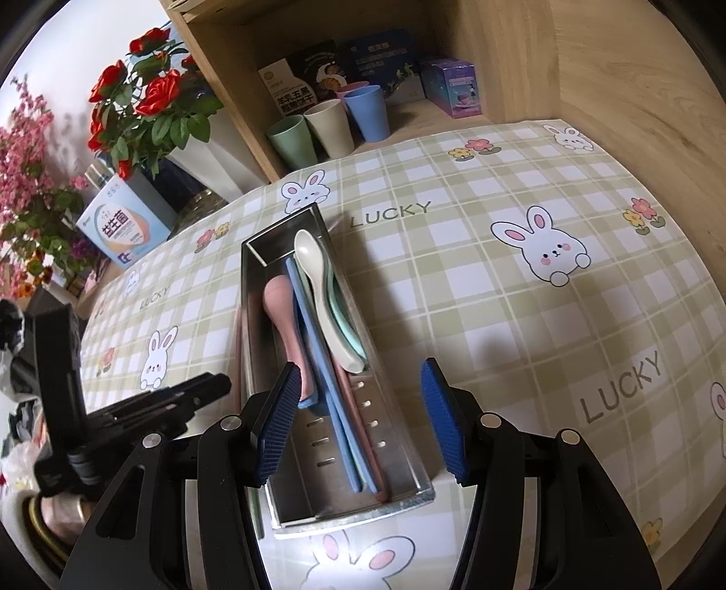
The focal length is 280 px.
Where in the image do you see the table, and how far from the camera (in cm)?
[522,181], 26.7 cm

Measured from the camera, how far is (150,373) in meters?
0.294

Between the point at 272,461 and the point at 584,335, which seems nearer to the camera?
the point at 272,461

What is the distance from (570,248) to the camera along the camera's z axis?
0.664 ft

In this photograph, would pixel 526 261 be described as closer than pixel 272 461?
No

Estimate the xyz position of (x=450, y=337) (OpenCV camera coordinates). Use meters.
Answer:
(0.069, 0.027, 0.200)

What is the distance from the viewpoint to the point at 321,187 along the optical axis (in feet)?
1.268

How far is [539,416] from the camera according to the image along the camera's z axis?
146 millimetres

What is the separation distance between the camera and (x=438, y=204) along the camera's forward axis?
0.286 meters

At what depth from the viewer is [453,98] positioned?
40.9 cm

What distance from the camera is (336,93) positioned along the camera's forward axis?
44.7 cm

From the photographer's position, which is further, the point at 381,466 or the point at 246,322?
the point at 246,322

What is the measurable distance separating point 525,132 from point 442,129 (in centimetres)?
16.0

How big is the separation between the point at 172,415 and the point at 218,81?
0.422 m

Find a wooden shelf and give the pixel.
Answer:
(453, 27)

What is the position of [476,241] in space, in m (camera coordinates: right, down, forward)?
(0.110, -0.056, 0.241)

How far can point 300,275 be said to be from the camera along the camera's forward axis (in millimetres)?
264

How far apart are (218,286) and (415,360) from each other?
27.1 centimetres

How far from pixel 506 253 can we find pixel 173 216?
0.755m
